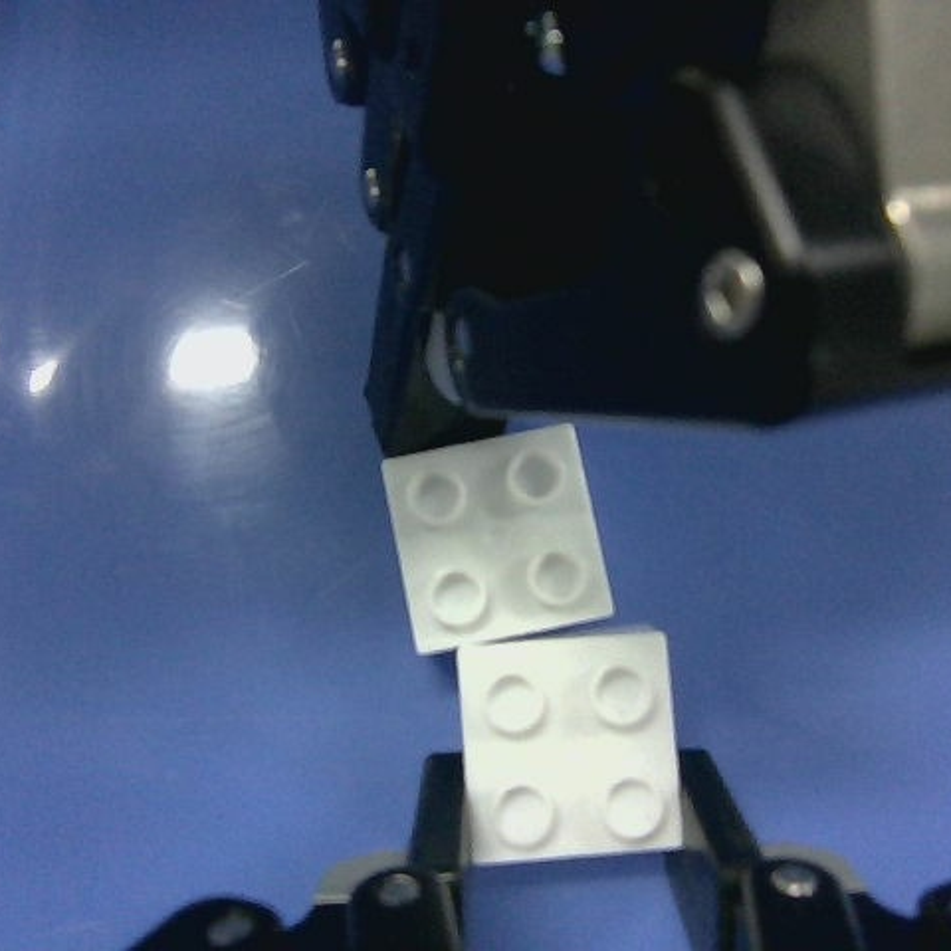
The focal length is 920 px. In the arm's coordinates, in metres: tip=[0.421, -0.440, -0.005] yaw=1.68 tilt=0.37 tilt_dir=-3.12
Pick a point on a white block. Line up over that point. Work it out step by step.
White block: at (498, 543)
Spot straight below the gripper: (567, 807)
Gap right in the image: about -0.011 m
Gap up in the image: about 0.042 m
Image right, in the arm's axes = (cos(yaw), sin(yaw)) = (cos(1.68), sin(1.68)) = (-0.109, 0.994)
Image up, in the arm's axes = (-sin(yaw), cos(yaw)) = (-0.994, -0.109)
Move = gap right * image right + gap up * image up = -0.011 * (-0.109, 0.994) + 0.042 * (-0.994, -0.109) = (-0.041, -0.016) m
Goal = tip + move = (0.421, -0.440) + (-0.041, -0.016) = (0.380, -0.456) m
Length of the move = sqrt((-0.041)^2 + (-0.016)^2) = 0.044 m
Lined up before moving (within 0.02 m)? 0.044 >= 0.02, so no
